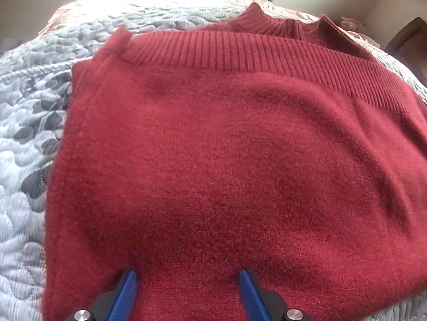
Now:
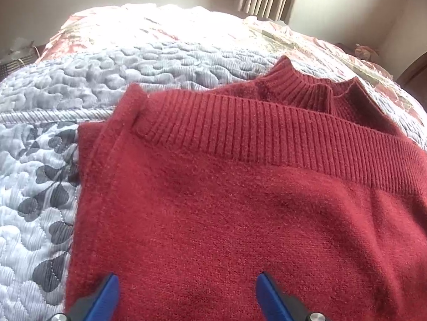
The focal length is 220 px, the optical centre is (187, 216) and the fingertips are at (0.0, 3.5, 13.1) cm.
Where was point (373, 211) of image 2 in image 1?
[358, 115]
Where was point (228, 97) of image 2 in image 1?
[203, 31]
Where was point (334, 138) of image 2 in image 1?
[305, 56]
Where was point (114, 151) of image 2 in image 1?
[102, 70]
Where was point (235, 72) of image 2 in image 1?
[210, 19]
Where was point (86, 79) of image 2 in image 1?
[78, 38]
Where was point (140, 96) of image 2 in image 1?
[126, 34]
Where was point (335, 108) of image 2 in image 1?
[305, 38]
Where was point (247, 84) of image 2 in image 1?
[220, 24]
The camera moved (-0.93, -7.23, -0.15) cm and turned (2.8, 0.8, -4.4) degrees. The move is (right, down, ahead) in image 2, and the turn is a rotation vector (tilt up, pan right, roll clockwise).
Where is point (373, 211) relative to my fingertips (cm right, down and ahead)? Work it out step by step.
In image 1: (358, 115)
Lens distortion: too large to triangulate
Estimated depth ≈ 15.2 cm
Right of the camera ≈ 17.6 cm
Down from the camera ≈ -0.5 cm
Offset = (right, down, depth) − fingertips = (17.6, -0.5, 15.2) − (0.0, 3.5, 13.1) = (17.6, -4.0, 2.1) cm
Between the fingers? no
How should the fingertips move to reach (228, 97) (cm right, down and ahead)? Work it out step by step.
In image 1: (203, 31)
Lens distortion: too large to triangulate
Estimated depth ≈ 17.9 cm
Right of the camera ≈ 3.8 cm
Down from the camera ≈ -11.0 cm
Offset = (right, down, depth) − fingertips = (3.8, -11.0, 17.9) − (0.0, 3.5, 13.1) = (3.8, -14.5, 4.8) cm
Between the fingers? no
